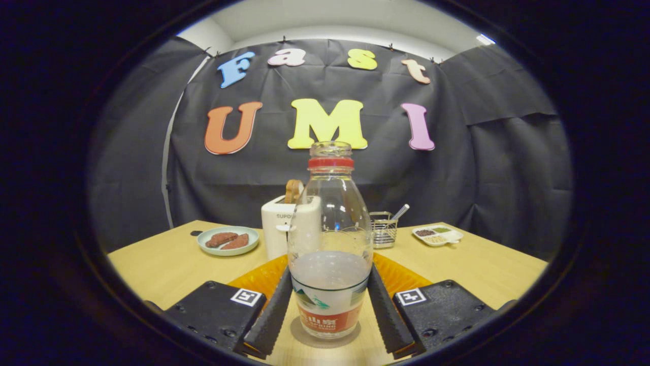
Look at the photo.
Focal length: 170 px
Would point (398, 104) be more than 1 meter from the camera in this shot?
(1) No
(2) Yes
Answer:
1
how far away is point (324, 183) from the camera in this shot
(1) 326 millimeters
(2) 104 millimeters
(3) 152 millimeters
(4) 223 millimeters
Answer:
2
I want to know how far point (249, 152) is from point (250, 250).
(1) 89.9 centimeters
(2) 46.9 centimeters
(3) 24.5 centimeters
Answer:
2
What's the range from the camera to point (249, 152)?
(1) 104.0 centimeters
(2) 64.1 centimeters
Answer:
2
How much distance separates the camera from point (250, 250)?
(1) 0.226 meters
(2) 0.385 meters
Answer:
2
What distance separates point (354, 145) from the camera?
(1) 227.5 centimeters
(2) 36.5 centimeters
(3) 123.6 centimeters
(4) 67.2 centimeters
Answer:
4
